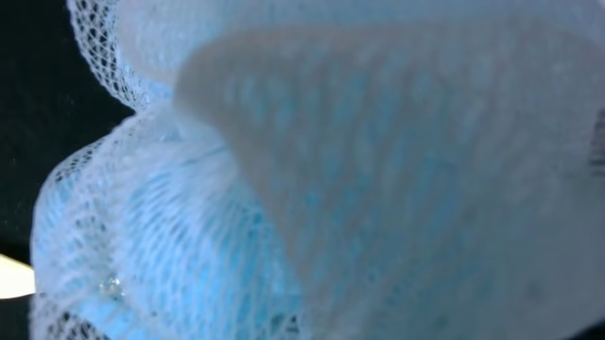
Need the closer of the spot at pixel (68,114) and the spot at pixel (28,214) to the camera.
The spot at pixel (68,114).
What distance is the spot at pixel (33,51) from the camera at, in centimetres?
10.8 cm.
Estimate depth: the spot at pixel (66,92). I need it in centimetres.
11.6 cm.
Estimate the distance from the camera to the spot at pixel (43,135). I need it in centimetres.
12.4 cm.
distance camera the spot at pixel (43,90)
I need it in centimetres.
11.5 cm.
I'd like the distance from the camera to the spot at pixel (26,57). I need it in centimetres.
10.9 cm.
